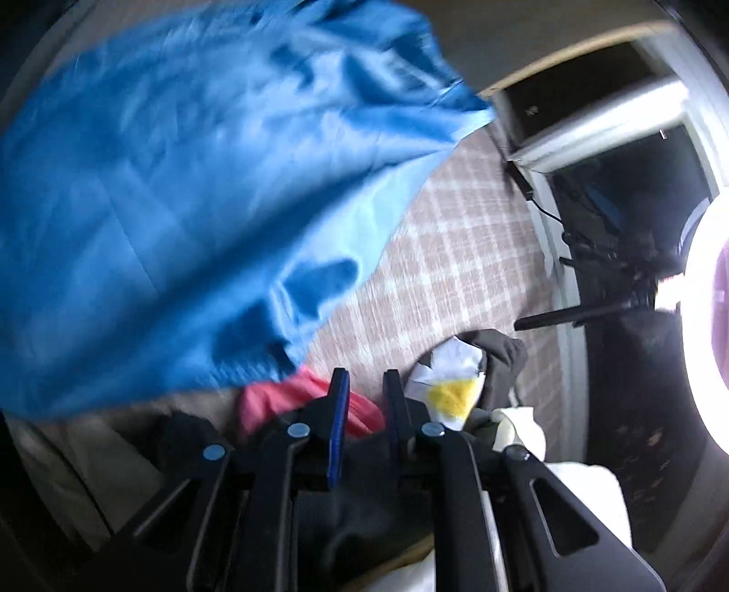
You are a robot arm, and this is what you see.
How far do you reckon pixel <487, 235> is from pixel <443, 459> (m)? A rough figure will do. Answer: about 0.31 meters
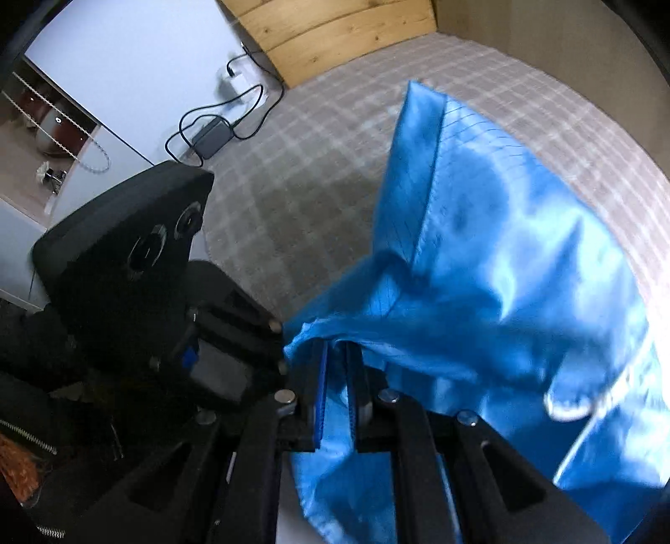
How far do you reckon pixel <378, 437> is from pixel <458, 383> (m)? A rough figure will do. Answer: about 0.10 meters
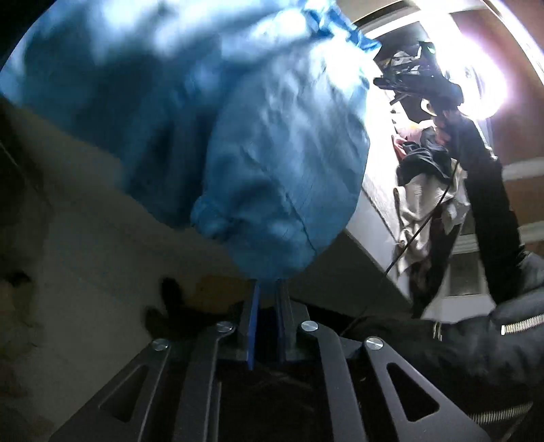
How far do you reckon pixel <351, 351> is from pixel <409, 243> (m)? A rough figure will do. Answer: about 0.32 meters
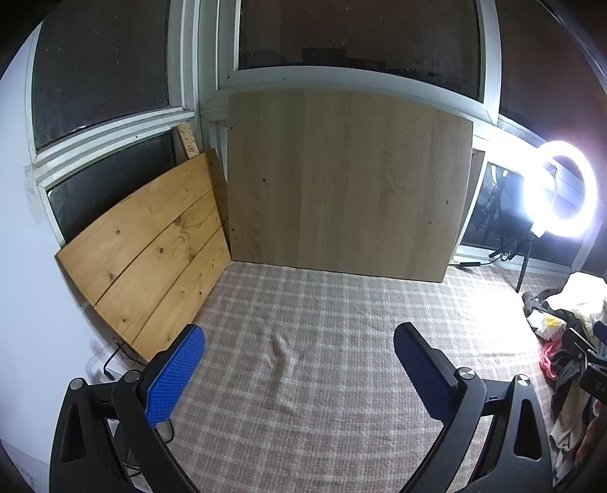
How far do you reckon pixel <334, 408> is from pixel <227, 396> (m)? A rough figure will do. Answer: about 0.17 meters
